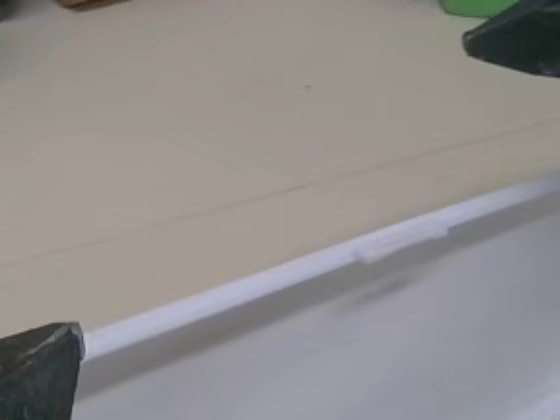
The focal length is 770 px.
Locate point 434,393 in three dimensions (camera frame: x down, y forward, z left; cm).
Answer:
(5.4, 22.2, -4.6)

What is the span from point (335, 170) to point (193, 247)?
0.10 meters

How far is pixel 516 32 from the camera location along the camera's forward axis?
17.4 centimetres

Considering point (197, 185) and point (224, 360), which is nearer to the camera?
point (224, 360)

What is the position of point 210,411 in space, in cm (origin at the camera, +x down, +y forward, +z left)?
(4.8, 17.7, 1.6)

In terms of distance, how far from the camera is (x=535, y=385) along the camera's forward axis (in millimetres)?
251

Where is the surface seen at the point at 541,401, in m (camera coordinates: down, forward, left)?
(0.065, 0.255, -0.089)

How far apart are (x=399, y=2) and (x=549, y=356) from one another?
1.459 feet

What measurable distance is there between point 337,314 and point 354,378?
0.075 feet

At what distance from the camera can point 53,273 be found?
319 millimetres

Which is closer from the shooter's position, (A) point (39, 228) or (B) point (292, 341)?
(B) point (292, 341)

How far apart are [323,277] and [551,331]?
10.7cm

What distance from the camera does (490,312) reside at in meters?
0.23

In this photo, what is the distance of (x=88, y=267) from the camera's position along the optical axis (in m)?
0.32

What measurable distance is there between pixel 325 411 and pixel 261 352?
0.03 m

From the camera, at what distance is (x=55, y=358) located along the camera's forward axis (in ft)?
0.30

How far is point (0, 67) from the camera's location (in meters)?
0.46

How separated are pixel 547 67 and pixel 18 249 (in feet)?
0.77

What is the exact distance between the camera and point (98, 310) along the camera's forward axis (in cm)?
30.4

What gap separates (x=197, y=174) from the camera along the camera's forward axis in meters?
0.39

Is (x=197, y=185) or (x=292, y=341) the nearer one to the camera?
(x=292, y=341)
